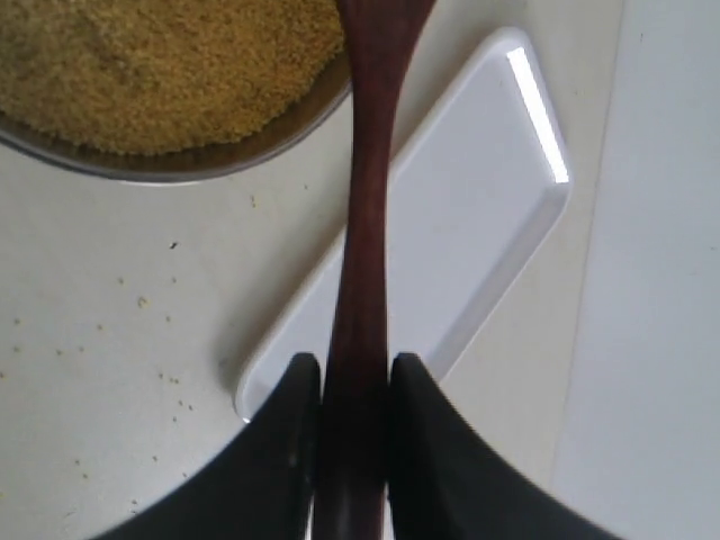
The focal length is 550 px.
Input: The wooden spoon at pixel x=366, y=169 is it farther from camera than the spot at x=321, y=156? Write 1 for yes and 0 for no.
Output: 0
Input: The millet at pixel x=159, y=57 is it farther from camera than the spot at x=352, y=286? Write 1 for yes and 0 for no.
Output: 1
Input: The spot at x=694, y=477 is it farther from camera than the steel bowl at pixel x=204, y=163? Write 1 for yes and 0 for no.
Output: 1
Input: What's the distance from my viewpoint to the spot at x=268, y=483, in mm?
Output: 71 millimeters
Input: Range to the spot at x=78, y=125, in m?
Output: 0.136 meters
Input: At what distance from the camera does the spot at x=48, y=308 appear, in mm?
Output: 208 millimeters
